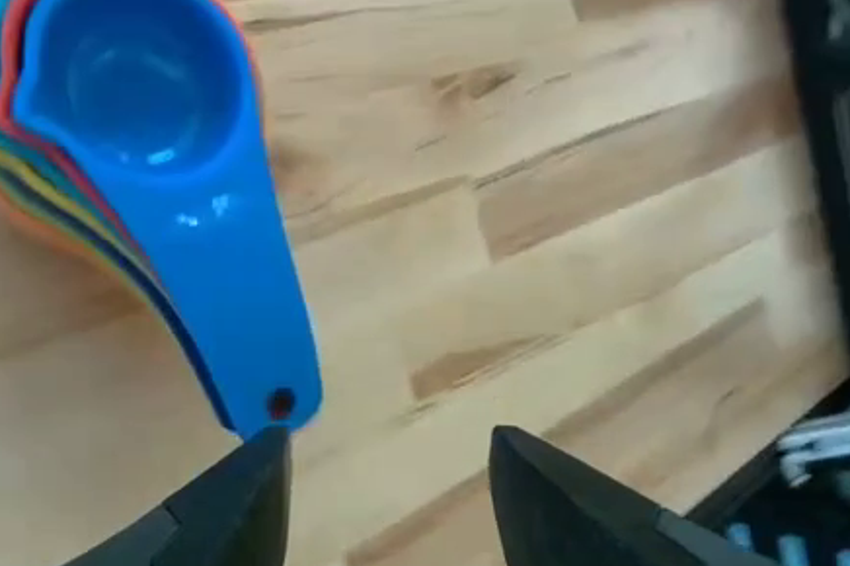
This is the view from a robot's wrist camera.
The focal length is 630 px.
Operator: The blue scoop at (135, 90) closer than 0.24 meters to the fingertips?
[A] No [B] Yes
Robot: B
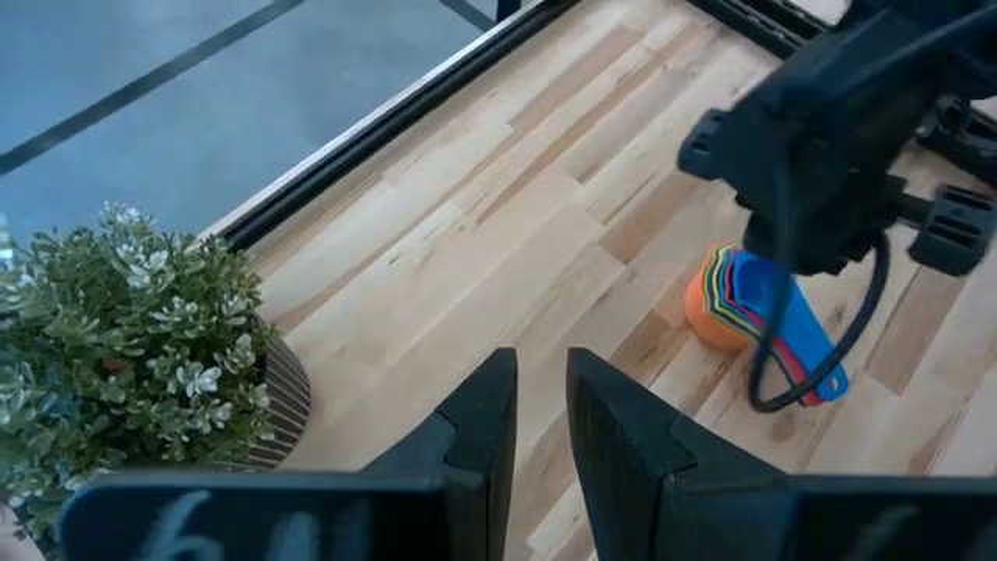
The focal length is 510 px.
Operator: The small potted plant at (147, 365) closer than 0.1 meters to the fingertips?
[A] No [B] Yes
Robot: A
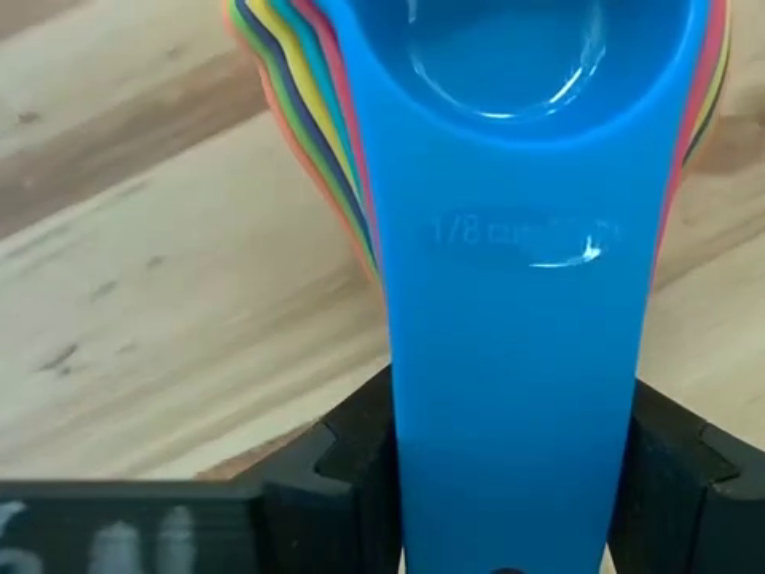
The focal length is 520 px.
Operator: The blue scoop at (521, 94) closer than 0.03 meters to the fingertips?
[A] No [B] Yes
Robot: A
